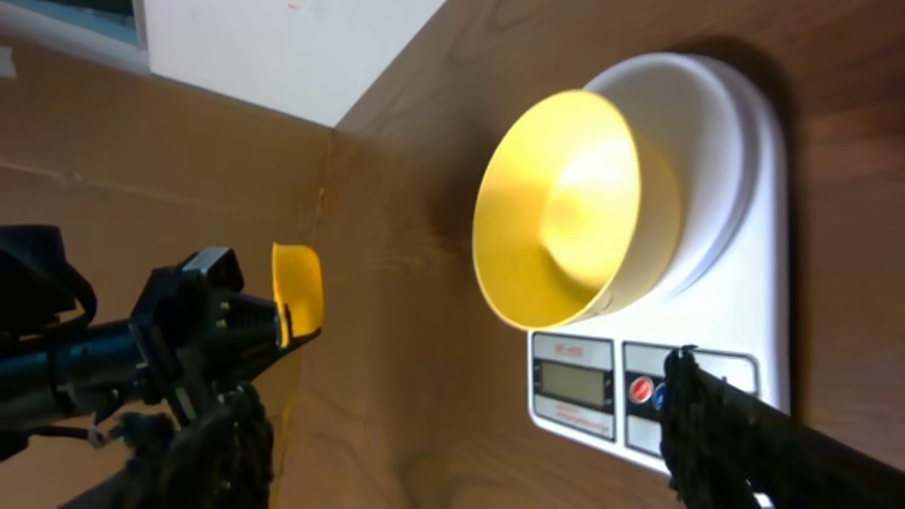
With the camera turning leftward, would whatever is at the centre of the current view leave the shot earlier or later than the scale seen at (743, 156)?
Later.
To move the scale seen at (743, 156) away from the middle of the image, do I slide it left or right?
Right.
